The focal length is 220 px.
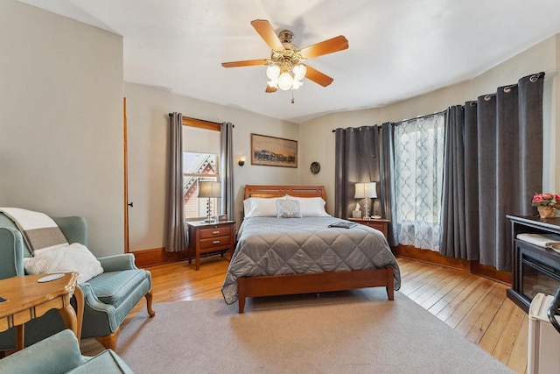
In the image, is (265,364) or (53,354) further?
(265,364)

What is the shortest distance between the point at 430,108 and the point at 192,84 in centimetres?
387

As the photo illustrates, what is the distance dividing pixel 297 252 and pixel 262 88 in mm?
2609

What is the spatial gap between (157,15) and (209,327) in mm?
2870

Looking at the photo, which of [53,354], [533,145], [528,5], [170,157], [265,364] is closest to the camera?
[53,354]

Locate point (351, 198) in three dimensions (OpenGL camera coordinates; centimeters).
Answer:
(144, -23, -448)

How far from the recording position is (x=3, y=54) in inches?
72.1

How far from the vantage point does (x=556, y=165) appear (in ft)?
7.56

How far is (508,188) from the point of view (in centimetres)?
267

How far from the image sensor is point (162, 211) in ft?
12.0

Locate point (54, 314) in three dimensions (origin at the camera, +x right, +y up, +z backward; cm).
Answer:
(-146, -82, -144)

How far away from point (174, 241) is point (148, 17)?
9.57 ft

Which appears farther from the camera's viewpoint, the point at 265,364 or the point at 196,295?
the point at 196,295

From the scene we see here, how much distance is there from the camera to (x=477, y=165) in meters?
3.09

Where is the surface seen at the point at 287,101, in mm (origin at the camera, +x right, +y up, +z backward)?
(137, 1585, -4109)

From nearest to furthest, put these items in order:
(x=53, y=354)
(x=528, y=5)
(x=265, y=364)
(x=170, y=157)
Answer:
(x=53, y=354)
(x=265, y=364)
(x=528, y=5)
(x=170, y=157)

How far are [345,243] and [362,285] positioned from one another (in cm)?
49

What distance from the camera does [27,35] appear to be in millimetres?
1920

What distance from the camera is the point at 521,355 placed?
5.41 feet

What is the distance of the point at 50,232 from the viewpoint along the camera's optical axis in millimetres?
1785

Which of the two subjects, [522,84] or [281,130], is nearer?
[522,84]

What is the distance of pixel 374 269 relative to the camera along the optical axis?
2.46 meters

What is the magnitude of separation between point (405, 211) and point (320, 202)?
1.52 meters
